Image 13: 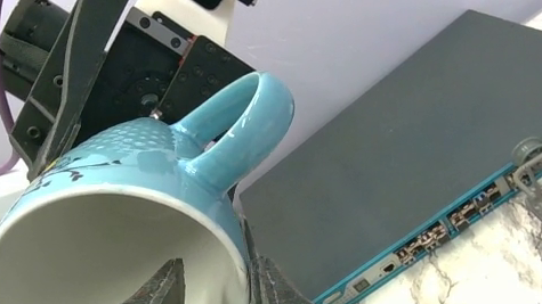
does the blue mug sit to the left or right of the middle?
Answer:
left
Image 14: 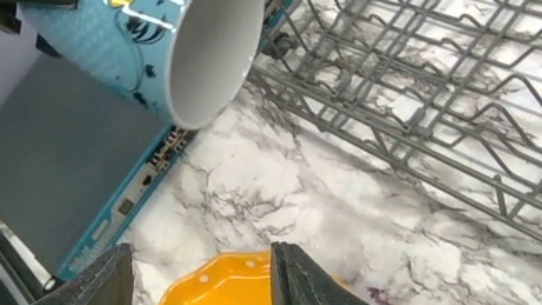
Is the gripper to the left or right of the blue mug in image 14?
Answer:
right
